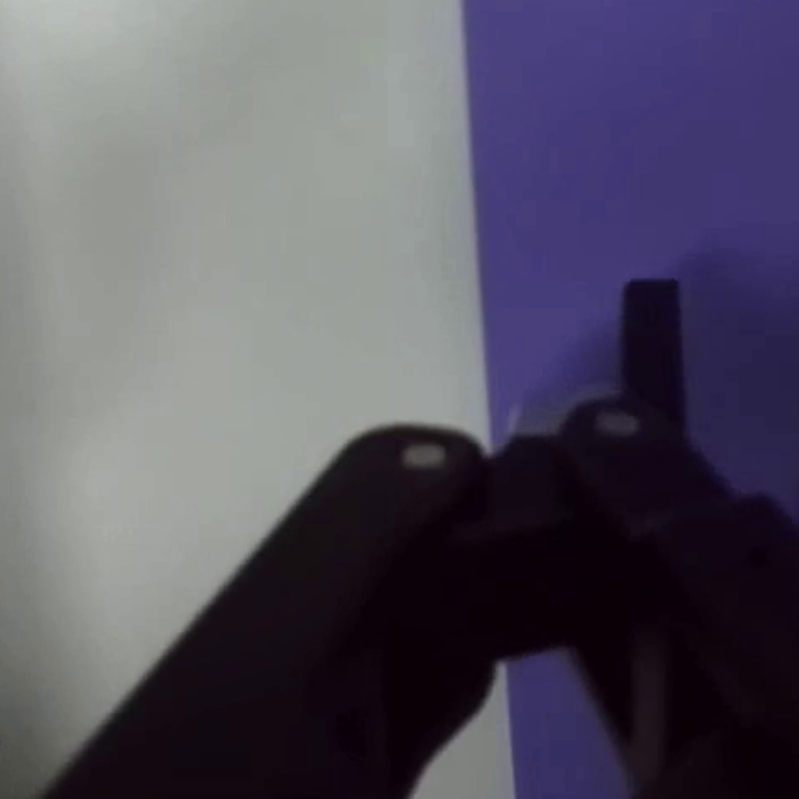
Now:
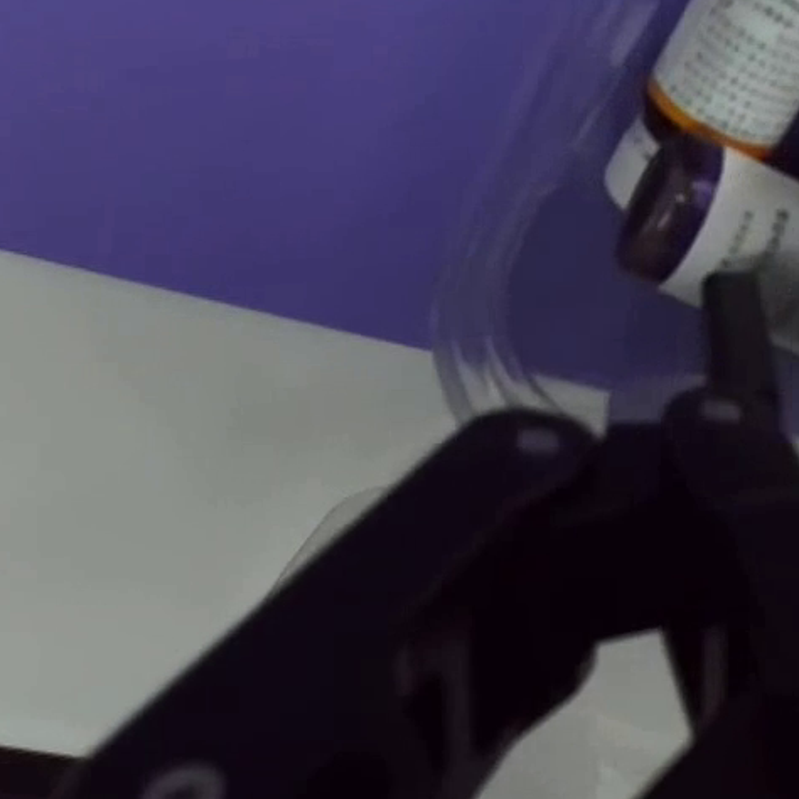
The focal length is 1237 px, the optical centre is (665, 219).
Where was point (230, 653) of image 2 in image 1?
on the gripper
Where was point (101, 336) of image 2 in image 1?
out of view
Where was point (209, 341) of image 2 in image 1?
out of view
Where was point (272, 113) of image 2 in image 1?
out of view
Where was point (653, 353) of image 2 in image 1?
out of view
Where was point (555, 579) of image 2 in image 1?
on the gripper
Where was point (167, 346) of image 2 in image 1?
out of view
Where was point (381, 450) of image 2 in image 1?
out of view
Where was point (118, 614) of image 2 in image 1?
out of view
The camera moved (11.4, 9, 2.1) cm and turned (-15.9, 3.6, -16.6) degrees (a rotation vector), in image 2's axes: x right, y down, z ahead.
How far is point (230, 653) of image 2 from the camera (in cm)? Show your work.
In image 1: it moves with the camera, so can't triangulate
Estimated depth ≈ 9.0 cm
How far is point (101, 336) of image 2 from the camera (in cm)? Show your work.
In image 1: out of view, so can't triangulate
Estimated depth ≈ 25.4 cm
